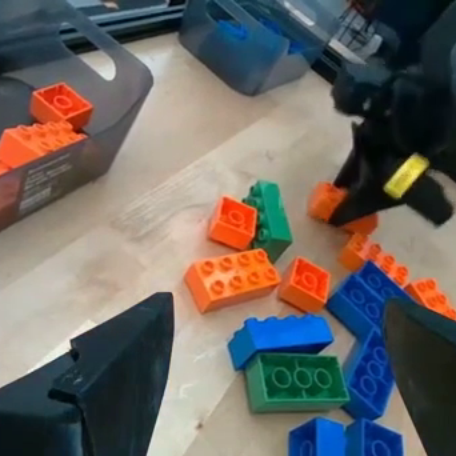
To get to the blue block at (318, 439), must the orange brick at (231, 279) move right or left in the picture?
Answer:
right
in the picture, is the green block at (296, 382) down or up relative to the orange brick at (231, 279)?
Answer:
down
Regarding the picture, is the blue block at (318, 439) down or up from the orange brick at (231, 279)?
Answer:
down
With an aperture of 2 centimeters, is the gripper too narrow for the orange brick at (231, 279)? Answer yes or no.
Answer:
yes
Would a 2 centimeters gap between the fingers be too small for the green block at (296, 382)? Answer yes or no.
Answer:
yes
